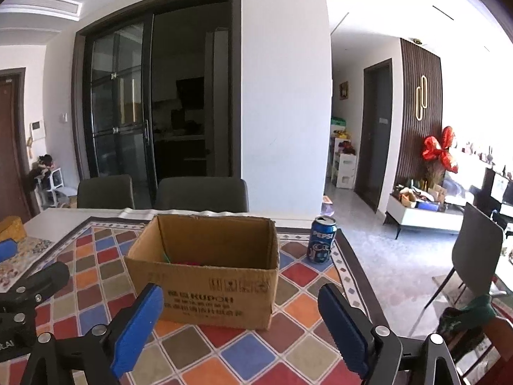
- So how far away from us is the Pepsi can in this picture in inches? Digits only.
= 19.0
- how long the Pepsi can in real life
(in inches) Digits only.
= 4.6
